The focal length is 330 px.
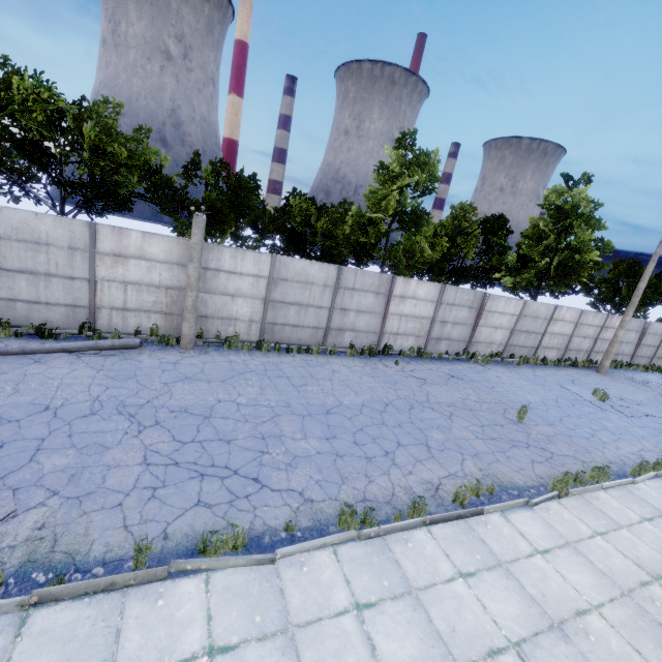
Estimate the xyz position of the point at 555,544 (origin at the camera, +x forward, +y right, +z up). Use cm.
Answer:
(667, 453, -430)

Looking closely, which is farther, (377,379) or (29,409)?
(377,379)

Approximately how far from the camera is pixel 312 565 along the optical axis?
17.1 feet

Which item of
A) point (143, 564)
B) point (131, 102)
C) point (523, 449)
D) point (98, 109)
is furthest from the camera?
point (131, 102)

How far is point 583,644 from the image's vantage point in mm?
4914

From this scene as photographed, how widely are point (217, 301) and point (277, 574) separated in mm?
9814

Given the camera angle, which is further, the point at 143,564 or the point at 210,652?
the point at 143,564

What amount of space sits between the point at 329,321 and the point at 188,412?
25.4 ft

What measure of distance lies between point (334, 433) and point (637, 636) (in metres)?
6.27

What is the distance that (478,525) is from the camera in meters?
6.73

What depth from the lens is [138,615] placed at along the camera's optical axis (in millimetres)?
4113

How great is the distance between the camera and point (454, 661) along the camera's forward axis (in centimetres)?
436

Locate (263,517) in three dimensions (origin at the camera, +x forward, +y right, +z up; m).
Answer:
(5.85, -1.20, -3.30)

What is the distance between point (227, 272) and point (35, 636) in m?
10.5

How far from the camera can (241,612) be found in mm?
4383

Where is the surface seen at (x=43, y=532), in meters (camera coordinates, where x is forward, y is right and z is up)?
(4.84, -4.19, -2.94)

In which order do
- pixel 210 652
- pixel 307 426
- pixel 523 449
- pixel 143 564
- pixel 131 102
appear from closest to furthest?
pixel 210 652, pixel 143 564, pixel 307 426, pixel 523 449, pixel 131 102

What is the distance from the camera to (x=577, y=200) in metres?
21.0

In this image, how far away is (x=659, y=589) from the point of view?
20.2ft

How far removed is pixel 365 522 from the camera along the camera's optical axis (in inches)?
239

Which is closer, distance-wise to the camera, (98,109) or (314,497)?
(314,497)

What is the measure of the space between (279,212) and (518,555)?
50.4ft

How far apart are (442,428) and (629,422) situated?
10.2 metres
